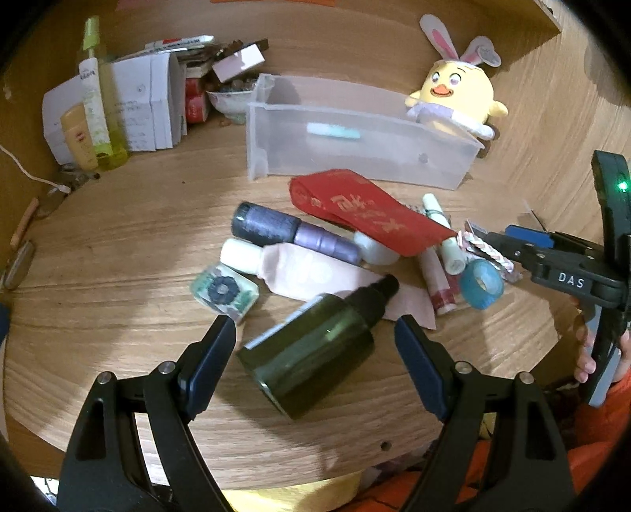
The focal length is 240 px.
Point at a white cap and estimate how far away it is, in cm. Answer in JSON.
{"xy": [239, 255], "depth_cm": 14.2}
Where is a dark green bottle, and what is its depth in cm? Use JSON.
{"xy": [299, 360], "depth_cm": 8.9}
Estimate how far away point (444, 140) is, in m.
0.204
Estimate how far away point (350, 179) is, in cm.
18.2
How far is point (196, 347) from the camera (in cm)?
8.0
